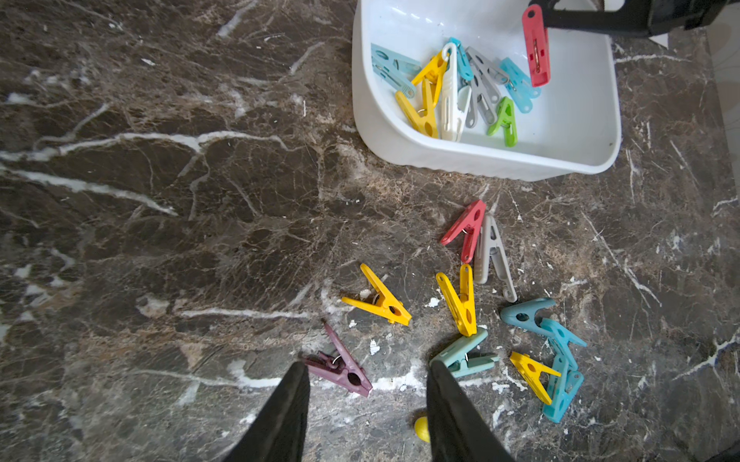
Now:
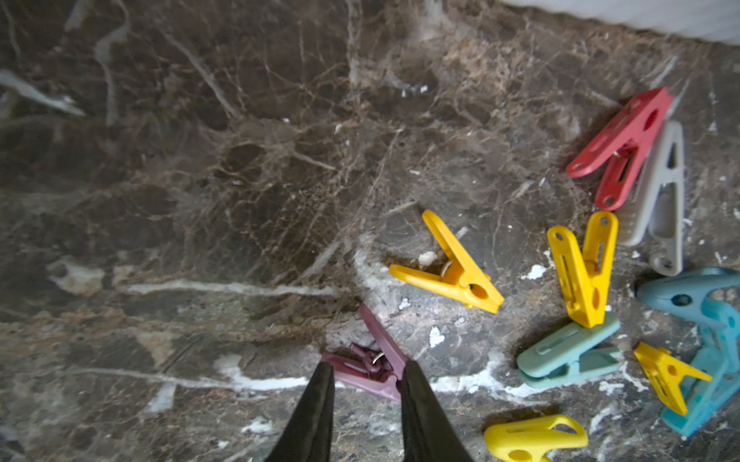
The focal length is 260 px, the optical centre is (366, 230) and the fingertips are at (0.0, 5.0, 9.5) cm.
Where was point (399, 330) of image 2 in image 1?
[349, 341]
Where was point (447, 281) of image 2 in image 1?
[376, 305]
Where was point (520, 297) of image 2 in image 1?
[426, 319]
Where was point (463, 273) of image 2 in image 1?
[385, 300]
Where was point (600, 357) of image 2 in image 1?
[484, 360]
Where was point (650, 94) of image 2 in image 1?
[475, 202]
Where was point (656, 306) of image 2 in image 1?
[510, 322]
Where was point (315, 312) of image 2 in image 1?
[295, 329]
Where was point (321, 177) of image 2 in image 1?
[302, 246]
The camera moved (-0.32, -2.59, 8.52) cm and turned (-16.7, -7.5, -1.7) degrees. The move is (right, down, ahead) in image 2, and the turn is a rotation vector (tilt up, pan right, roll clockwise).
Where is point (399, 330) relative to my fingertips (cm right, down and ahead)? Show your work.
Match in image 1: (349, 341)
Lens distortion: small
Without the rotation = (349, 341) rotated by (16.7, 7.5, 1.7) degrees = (381, 259)
Shift in y = 259 - 330 = -71 px
Pixels from centre = 259 - 230 = 29 px
Depth = (focal length · move down - pixels from centre · move ahead) / shift = (260 · (-2.59) - 29 · 8.52) / (-71) = (-673.4 - 247.08) / (-71) = -920.48 / (-71) = 13.0 cm
Right of the camera ≈ 1.7 cm
Down from the camera ≈ 4.7 cm
Offset = (right, down, depth) - fingertips = (1.7, 4.7, 13.0) - (0.0, 5.0, 9.5) = (1.7, -0.3, 3.5) cm
Would the fingertips close on that exact spot? no
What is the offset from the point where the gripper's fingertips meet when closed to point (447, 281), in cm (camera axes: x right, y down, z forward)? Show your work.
Match in image 1: (376, 305)
Lens distortion: small, but non-square pixels can throw off triangulation
Depth by eye ≈ 11.8 cm
Right of the camera = (x - centre x) · depth / focal length = (447 - 366) · 11.8 / 260 = 3.7 cm
Down from the camera = (y - centre y) · depth / focal length = (281 - 230) · 11.8 / 260 = 2.3 cm
Offset = (right, down, depth) - fingertips = (3.7, 2.3, 11.8) - (0.0, 5.0, 9.5) = (3.7, -2.7, 2.3) cm
Would the fingertips close on that exact spot? no
